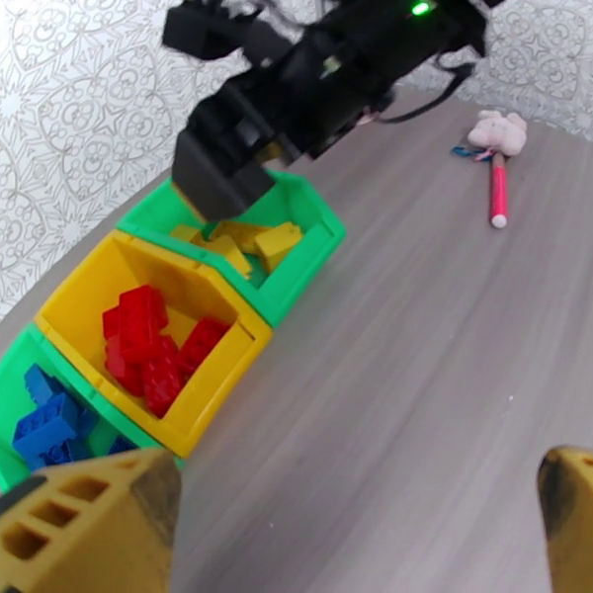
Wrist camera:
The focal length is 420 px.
Prompt: If a depth image from this camera shows near things brighter, would the yellow lego located at column 275, row 243 appear brighter than the blue lego located at column 52, row 425?
A) no B) yes
Response: A

Prompt: If the camera's near clipping plane were pushed steadily outward, which of the yellow lego located at column 275, row 243 or the blue lego located at column 52, row 425 would get clipped first?
A) the yellow lego B) the blue lego
Response: B

Prompt: Which side edge of the image is the blue lego located at column 52, row 425 not nearer to than the yellow lego located at column 275, row 243, right or left?
A) left B) right
Response: B

Prompt: If a scanner bar swept this photo starting at its right side, which would it pass over sooner, the blue lego located at column 52, row 425 or the yellow lego located at column 275, row 243?
A) the blue lego B) the yellow lego
Response: B

